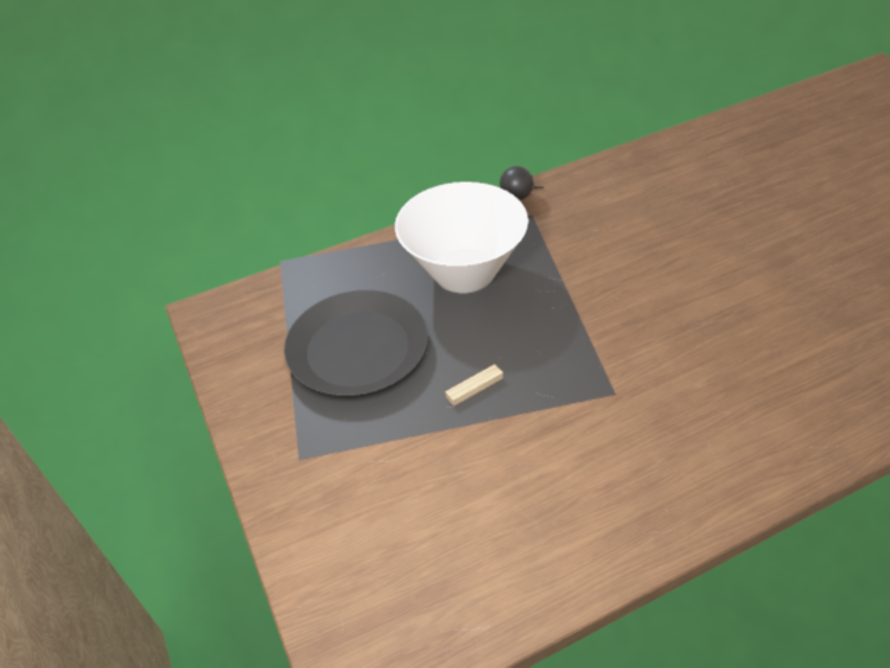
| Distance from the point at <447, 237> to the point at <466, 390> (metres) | 0.295 |
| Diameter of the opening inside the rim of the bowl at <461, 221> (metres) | 0.185 |
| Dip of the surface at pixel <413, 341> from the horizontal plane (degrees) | 29 |
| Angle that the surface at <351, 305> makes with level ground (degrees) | 30 |
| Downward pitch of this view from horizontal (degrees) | 46 |
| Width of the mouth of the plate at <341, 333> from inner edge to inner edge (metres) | 0.196 |
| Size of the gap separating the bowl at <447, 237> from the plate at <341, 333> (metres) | 0.052 |
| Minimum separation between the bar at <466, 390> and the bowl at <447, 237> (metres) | 0.136 |
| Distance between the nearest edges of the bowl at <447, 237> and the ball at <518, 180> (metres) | 0.099 |
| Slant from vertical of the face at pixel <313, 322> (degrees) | 60 |
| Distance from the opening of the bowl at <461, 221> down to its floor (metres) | 0.090 |
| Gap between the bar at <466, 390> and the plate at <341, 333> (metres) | 0.055 |
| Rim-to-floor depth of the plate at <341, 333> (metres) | 0.017 |
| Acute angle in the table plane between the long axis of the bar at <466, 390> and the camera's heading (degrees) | 60 |
